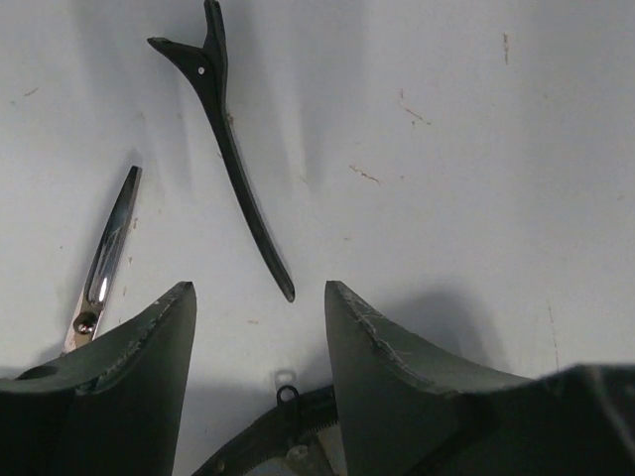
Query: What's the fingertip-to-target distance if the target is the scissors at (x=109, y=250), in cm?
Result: Close to 6.9 centimetres.
